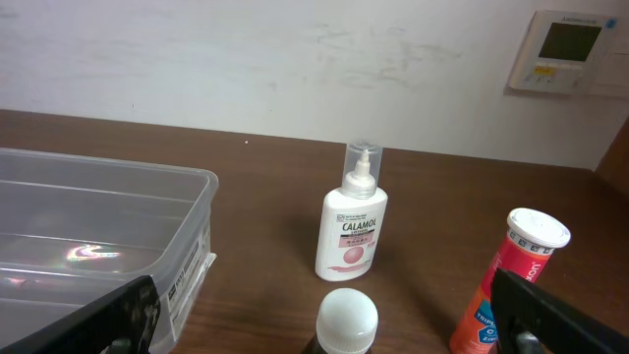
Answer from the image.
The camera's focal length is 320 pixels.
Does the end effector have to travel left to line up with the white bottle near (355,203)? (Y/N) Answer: N
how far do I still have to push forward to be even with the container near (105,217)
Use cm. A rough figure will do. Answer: around 20cm
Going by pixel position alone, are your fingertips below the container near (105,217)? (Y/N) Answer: Y
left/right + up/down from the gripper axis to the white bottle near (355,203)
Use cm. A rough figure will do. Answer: right 4cm / down 7cm
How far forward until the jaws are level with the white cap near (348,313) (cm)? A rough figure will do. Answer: around 5cm
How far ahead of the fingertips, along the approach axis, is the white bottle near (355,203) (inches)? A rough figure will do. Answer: around 7in
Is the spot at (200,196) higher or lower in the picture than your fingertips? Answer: higher
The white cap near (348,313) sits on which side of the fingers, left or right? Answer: right
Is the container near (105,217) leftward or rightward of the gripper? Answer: left
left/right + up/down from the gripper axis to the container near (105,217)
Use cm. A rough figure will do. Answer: left 21cm / down 10cm
